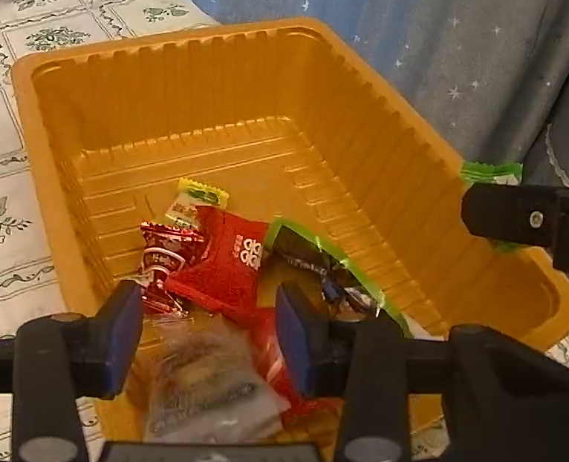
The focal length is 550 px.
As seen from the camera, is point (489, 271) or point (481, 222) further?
point (489, 271)

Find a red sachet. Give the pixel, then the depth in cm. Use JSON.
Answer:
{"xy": [226, 265], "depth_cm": 27.1}

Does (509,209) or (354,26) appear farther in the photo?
(354,26)

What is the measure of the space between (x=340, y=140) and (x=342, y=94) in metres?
0.030

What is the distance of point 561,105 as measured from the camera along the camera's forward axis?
1.123 m

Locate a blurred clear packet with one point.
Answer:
(208, 384)

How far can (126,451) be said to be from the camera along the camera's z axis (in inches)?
2.47

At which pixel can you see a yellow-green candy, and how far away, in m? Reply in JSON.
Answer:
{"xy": [200, 202], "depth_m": 0.308}

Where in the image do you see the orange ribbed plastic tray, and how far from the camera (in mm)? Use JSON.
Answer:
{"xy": [197, 76], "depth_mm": 343}

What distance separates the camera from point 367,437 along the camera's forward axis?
70mm

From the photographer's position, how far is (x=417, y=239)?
0.313 meters

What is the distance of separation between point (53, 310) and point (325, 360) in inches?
7.90

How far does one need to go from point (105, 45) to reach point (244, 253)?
15.4cm

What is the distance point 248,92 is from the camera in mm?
369

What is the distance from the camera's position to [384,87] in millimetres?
327

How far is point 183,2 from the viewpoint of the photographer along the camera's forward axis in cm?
47.3

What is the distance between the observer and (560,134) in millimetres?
1113

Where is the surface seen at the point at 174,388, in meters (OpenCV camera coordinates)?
(-0.043, 0.065, 0.217)

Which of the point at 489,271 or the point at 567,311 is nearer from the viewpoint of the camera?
the point at 567,311

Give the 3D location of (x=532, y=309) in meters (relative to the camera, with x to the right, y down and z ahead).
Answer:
(0.122, 0.041, 0.252)

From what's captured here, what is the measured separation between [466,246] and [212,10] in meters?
0.691
